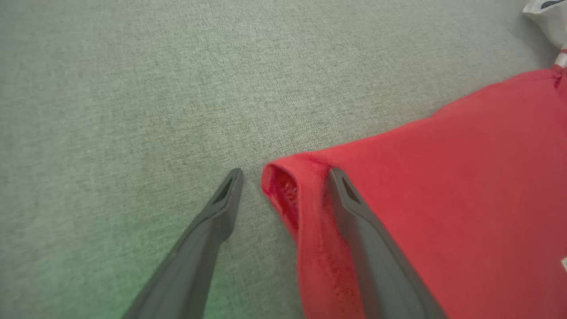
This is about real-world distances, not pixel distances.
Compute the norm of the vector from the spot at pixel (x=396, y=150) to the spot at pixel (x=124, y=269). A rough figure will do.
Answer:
About 13 centimetres.
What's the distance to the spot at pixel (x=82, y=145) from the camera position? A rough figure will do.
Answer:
About 9 centimetres.
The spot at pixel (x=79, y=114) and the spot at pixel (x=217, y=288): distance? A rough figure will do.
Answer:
About 10 centimetres.
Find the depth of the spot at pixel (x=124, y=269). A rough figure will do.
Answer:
About 8 centimetres.
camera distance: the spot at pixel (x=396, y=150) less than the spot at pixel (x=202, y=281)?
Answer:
Nope.
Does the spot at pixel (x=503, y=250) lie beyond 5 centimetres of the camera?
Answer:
Yep.
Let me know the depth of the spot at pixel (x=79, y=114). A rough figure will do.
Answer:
About 9 centimetres.
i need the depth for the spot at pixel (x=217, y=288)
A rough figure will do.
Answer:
About 8 centimetres.
